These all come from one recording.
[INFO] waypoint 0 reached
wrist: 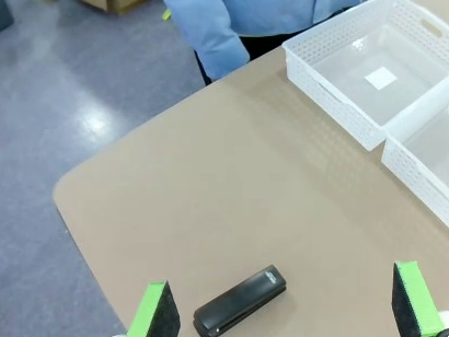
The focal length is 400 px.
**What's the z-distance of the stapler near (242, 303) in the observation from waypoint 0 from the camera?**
0.433m

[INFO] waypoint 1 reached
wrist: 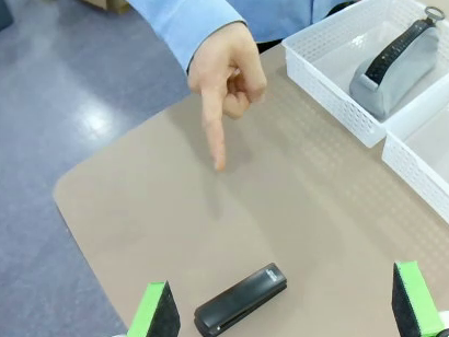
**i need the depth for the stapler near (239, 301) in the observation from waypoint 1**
0.432m

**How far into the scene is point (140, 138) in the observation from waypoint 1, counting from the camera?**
0.612m

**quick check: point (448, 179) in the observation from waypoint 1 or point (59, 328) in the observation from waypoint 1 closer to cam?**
point (448, 179) in the observation from waypoint 1

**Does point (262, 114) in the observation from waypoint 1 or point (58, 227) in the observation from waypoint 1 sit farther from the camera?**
point (58, 227) in the observation from waypoint 1

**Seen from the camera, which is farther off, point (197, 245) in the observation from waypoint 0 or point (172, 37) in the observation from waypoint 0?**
point (172, 37) in the observation from waypoint 0

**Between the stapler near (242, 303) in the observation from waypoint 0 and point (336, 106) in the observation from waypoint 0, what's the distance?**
0.317m

